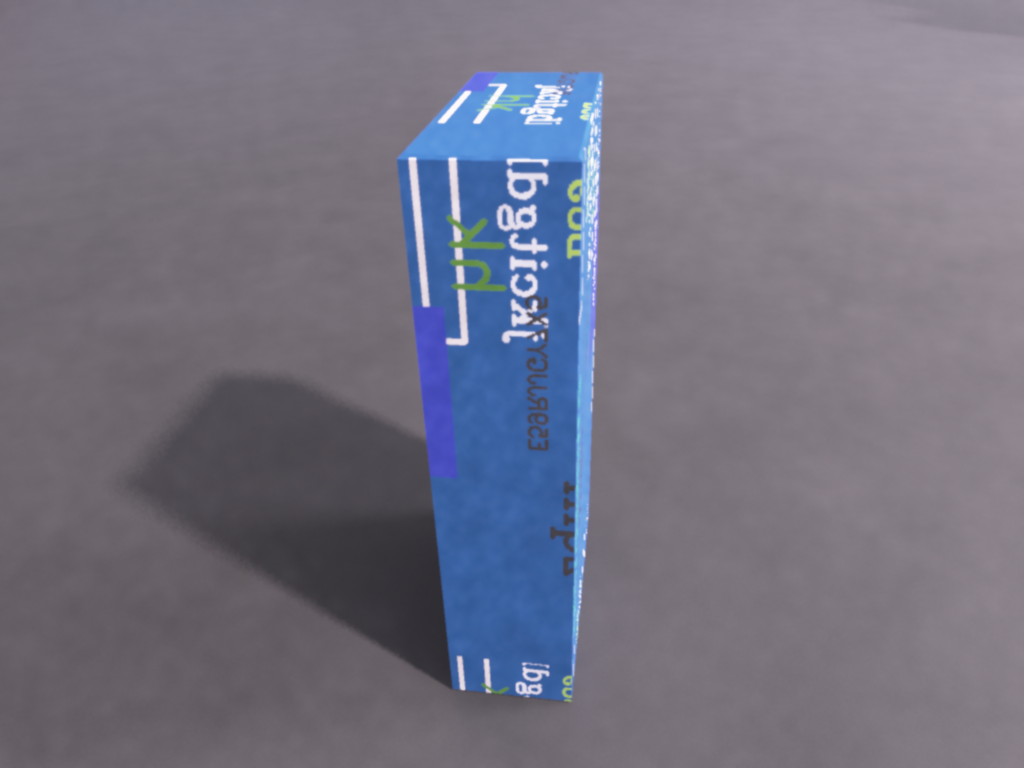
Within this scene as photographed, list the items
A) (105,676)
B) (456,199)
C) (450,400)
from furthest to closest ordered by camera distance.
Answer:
1. (105,676)
2. (450,400)
3. (456,199)

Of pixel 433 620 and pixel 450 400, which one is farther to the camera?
pixel 433 620

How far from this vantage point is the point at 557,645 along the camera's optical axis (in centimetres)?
23.9

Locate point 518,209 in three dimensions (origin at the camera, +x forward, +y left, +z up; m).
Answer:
(0.167, -0.001, 0.037)

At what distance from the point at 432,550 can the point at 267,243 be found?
37.1cm

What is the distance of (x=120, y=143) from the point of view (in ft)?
2.850

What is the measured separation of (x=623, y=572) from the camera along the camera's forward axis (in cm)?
30.0

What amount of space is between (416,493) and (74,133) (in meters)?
0.813

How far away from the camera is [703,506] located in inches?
13.04

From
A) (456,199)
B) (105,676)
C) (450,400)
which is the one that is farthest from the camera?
(105,676)

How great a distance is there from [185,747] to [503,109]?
21.3 centimetres

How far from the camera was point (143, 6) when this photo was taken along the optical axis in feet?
6.765

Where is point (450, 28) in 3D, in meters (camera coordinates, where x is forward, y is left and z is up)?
(1.560, 0.123, 0.710)

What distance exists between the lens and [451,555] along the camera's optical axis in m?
0.225

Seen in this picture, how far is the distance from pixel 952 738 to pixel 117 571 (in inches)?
11.83

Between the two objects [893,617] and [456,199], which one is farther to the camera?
[893,617]

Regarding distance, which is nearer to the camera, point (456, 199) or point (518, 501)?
point (456, 199)

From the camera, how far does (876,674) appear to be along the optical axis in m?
0.259

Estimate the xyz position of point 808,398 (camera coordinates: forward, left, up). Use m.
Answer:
(0.399, -0.151, -0.007)

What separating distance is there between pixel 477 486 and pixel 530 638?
0.197 ft

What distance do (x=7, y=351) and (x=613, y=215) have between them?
0.434 meters

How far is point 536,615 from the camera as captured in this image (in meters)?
0.233

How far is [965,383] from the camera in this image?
1.335 feet
